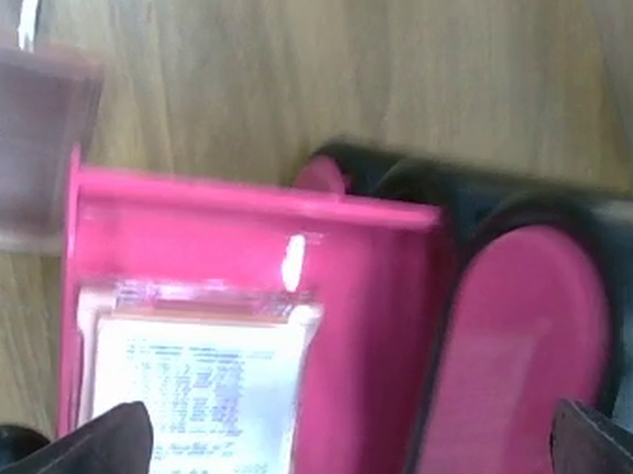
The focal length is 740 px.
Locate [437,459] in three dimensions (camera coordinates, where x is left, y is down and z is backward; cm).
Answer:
(-3.2, 5.8, -18.5)

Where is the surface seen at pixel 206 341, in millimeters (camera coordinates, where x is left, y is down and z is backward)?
(31, 30, -213)

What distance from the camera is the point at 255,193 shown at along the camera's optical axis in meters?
0.19

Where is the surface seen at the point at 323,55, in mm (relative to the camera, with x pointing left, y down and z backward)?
(-3, -69, -294)

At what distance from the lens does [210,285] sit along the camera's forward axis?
215 mm

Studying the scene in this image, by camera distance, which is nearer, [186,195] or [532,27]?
[186,195]

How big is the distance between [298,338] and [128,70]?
0.12m

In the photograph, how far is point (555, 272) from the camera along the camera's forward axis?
6.11 inches

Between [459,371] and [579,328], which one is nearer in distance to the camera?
[579,328]

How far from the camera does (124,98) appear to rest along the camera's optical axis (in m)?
0.27

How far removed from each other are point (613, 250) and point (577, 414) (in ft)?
0.12

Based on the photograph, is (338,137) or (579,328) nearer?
(579,328)

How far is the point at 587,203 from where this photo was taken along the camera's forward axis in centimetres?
15.9

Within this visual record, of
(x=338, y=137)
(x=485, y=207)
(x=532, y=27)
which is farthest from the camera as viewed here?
(x=532, y=27)

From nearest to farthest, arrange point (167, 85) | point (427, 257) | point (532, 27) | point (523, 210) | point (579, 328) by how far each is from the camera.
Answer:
point (579, 328)
point (523, 210)
point (427, 257)
point (167, 85)
point (532, 27)

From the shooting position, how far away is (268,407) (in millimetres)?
224

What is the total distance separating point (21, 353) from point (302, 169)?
12.6cm

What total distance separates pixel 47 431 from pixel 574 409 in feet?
0.72

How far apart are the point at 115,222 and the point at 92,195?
0.02 m

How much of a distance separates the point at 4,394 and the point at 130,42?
5.29 inches

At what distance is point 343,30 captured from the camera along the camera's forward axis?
0.969 feet

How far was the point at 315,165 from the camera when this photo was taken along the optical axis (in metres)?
0.27

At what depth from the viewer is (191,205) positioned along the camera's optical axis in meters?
0.20
